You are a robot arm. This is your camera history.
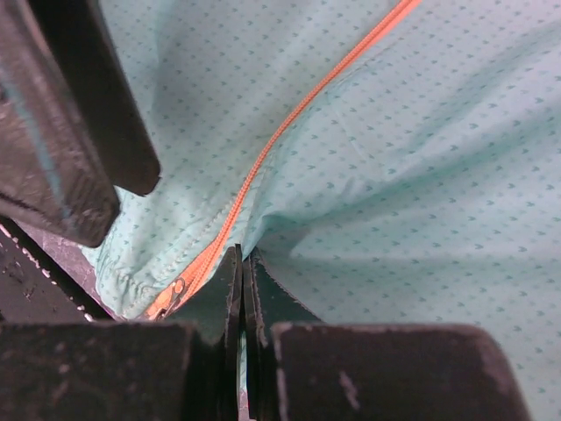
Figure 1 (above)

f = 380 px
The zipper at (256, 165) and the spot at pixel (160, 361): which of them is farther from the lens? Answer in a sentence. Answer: The zipper at (256, 165) is deeper.
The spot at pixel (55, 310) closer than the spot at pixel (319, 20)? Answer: No.
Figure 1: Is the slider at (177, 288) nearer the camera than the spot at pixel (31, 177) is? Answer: No.
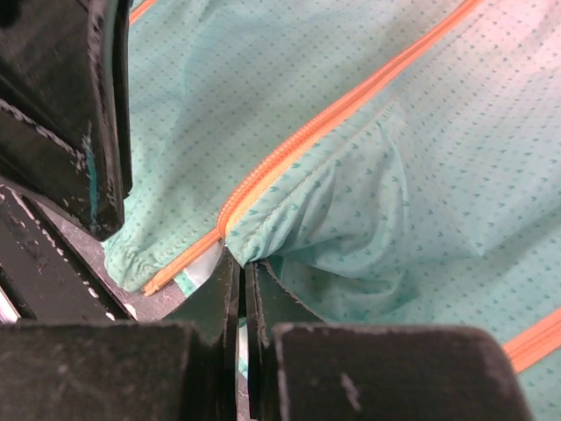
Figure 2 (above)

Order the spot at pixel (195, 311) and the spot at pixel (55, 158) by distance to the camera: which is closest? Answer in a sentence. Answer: The spot at pixel (195, 311) is nearer.
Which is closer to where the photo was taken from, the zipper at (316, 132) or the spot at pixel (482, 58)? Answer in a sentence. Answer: The zipper at (316, 132) is the nearer one.
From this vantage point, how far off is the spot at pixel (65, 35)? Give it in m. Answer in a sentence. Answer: It's 0.102 m away.
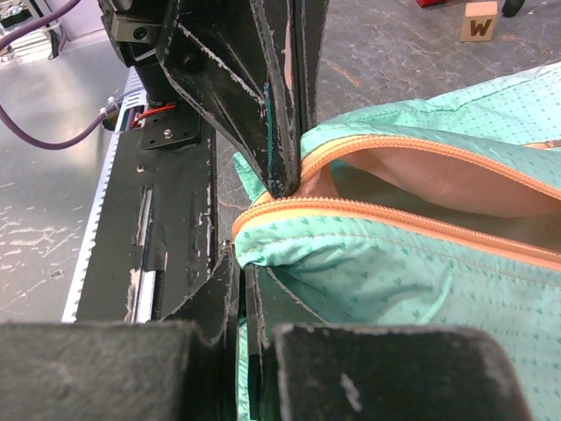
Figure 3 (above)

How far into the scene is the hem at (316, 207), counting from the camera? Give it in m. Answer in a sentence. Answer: The depth is 0.118 m.
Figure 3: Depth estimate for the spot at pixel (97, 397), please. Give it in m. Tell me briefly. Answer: Roughly 0.029 m.
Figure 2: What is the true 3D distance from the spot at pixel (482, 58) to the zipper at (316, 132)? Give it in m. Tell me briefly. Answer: 0.158 m
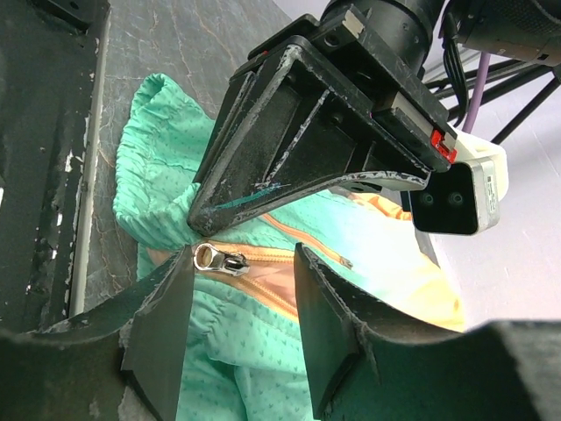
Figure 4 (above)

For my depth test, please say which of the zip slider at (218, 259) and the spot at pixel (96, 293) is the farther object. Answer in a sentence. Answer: The more distant is the spot at pixel (96, 293).
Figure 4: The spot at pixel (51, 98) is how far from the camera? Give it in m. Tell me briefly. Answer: Approximately 0.218 m.
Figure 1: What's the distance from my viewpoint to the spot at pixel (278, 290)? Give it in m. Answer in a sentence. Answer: It's about 0.099 m away.
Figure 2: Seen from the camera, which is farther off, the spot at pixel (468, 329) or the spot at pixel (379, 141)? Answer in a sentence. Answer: The spot at pixel (379, 141) is the farther one.
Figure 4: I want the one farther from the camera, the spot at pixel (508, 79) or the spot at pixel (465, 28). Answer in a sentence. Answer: That's the spot at pixel (508, 79).
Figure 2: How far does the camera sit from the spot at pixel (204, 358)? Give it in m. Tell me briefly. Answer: Around 0.041 m.
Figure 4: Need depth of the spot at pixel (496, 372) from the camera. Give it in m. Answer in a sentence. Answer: The camera is 0.037 m from the spot at pixel (496, 372).
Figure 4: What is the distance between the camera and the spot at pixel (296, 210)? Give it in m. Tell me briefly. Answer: About 0.378 m from the camera.
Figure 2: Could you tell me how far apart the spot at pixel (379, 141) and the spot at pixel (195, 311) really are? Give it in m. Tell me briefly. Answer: About 0.087 m, straight-line.
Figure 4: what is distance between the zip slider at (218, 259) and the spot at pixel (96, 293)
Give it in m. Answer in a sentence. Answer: That's roughly 0.087 m.
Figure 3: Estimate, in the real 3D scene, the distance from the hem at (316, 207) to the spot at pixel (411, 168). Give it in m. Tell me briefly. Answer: 0.057 m
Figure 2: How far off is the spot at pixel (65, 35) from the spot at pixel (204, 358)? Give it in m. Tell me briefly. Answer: Roughly 0.104 m in a straight line.
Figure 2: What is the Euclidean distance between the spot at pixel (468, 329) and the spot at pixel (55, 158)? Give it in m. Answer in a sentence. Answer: It's about 0.128 m.
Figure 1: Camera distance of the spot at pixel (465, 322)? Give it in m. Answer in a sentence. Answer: It's roughly 0.153 m from the lens.
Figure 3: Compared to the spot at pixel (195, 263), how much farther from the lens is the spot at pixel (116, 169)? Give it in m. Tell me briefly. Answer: About 0.095 m further away.
